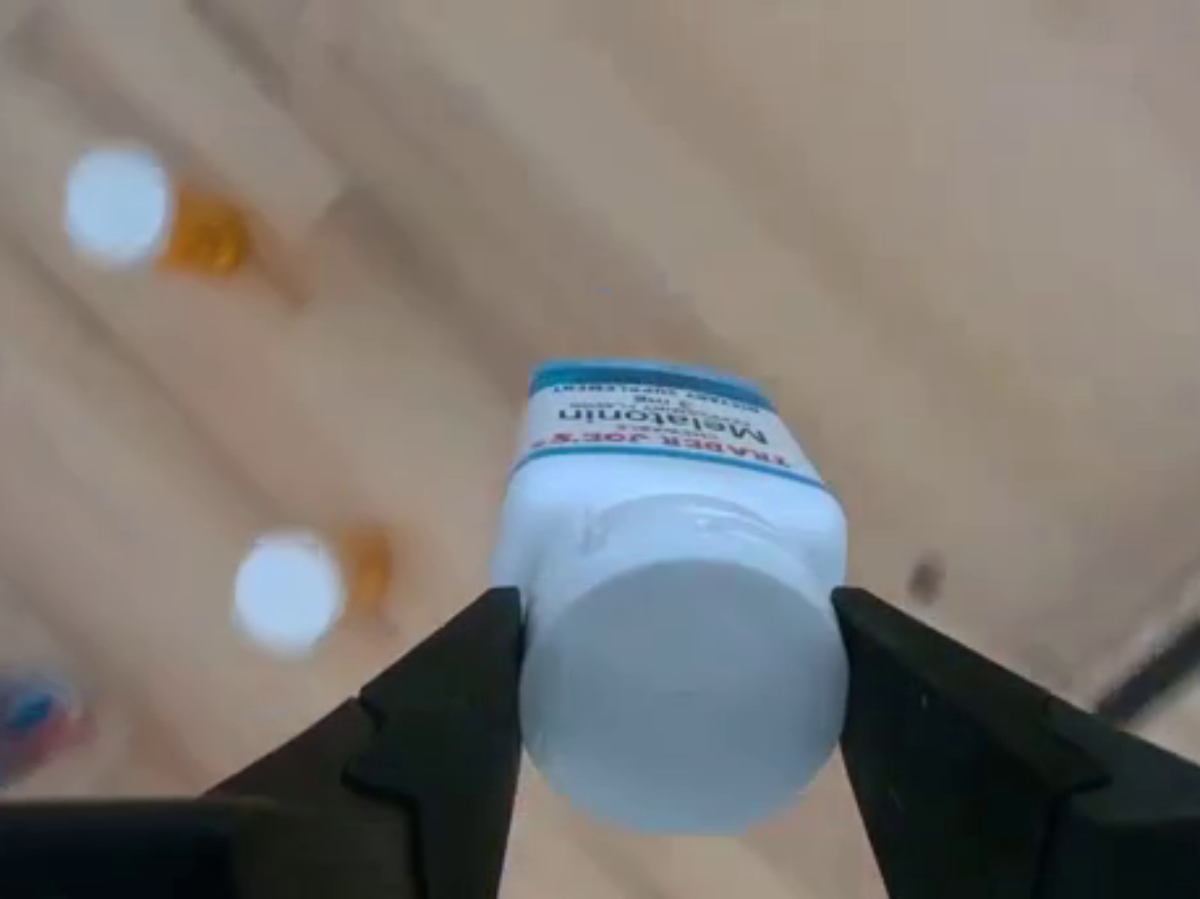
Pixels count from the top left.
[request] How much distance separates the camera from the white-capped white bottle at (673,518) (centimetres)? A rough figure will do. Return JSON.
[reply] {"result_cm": 10}
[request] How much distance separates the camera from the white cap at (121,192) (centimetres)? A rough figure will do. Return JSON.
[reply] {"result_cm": 34}
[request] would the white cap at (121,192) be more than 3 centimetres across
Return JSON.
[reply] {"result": true}
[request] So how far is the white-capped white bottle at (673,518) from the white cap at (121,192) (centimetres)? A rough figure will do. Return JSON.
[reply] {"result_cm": 33}
